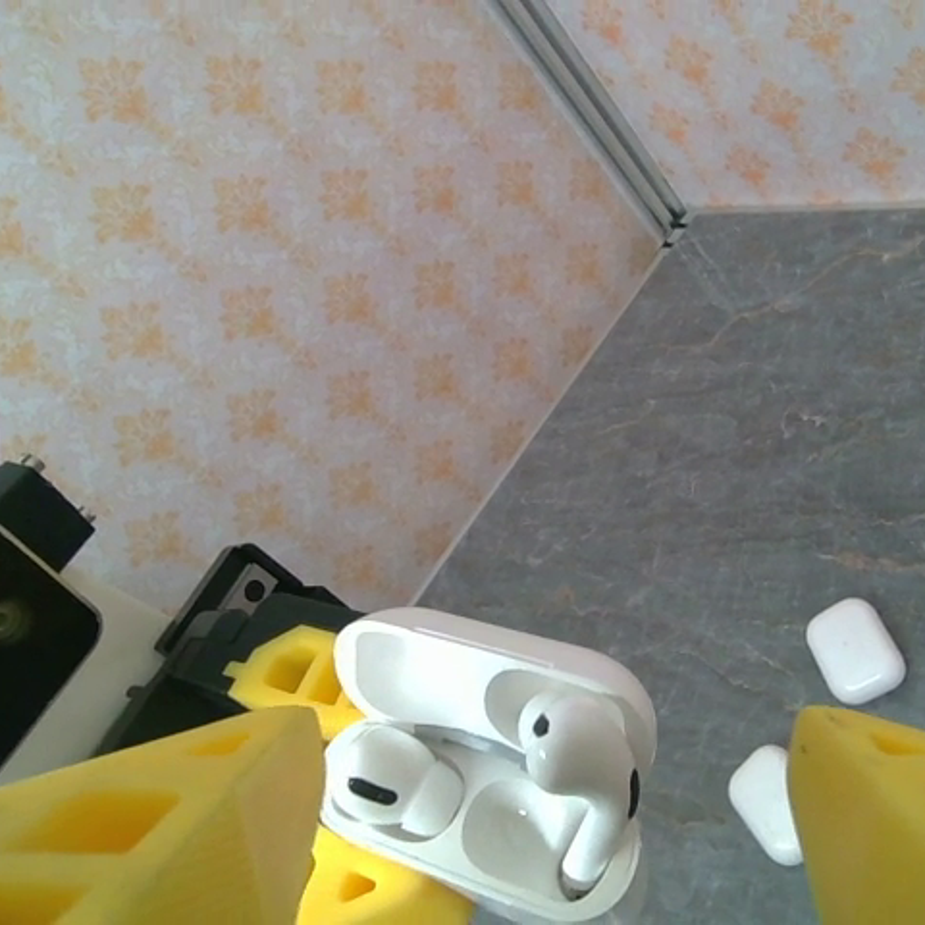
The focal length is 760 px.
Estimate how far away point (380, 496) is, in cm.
80.1
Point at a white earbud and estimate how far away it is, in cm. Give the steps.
Location: (577, 752)
Endpoints: (559, 694), (609, 860)
Apparent size = √((609 - 559)² + (860 - 694)²) = 173 px
Physical size ≈ 2.6 cm
Depth = focal length × physical size / apparent size = 760 × 2.6 / 173 = 11.4 cm
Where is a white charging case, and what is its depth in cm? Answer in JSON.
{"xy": [453, 679], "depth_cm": 12.8}
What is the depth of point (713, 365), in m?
0.68
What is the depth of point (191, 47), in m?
0.61
